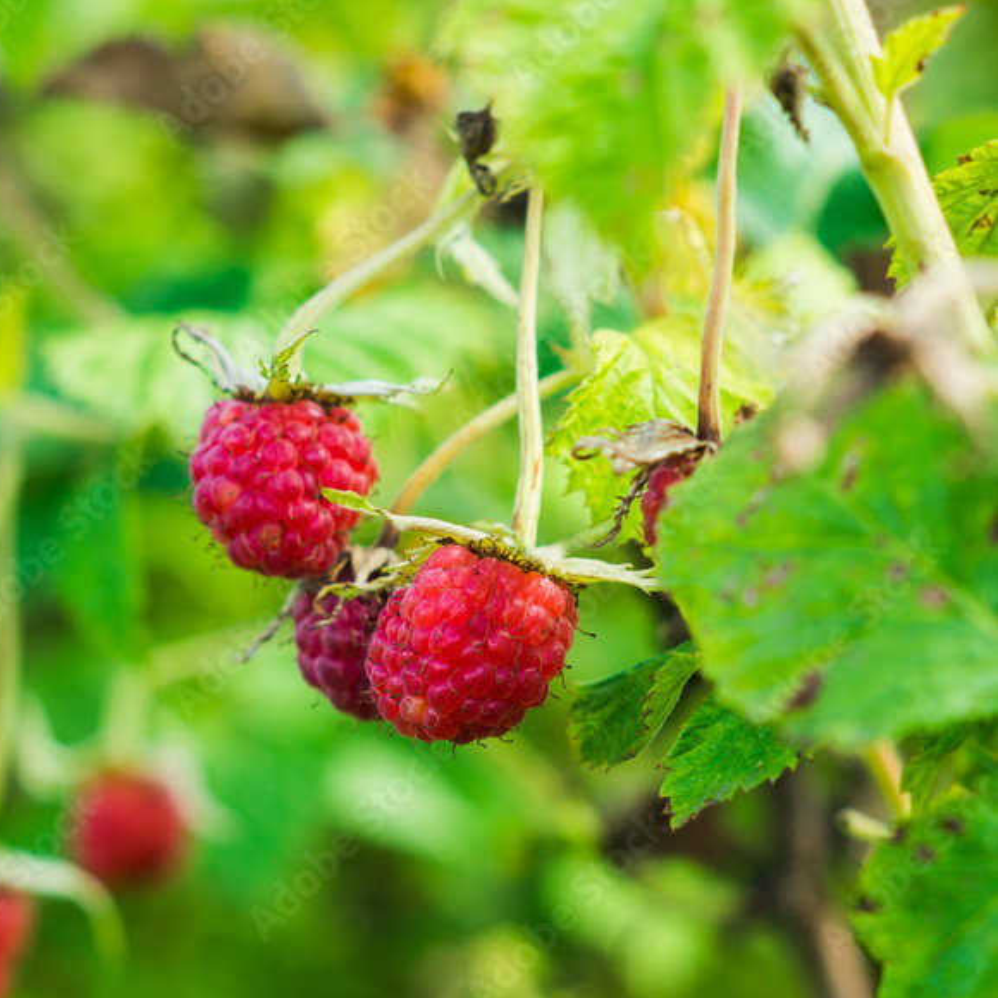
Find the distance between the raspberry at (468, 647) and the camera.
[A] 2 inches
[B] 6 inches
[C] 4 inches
[B]
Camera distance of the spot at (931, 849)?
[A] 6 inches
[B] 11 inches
[A]
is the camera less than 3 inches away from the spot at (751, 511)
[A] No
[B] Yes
[A]
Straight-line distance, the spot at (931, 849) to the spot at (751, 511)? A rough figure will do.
1 inch
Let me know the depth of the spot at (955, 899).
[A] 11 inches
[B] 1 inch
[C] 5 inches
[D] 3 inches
[C]
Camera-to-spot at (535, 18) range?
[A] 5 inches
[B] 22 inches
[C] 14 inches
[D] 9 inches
[A]
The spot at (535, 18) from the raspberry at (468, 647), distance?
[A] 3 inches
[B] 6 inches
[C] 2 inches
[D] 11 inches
[C]
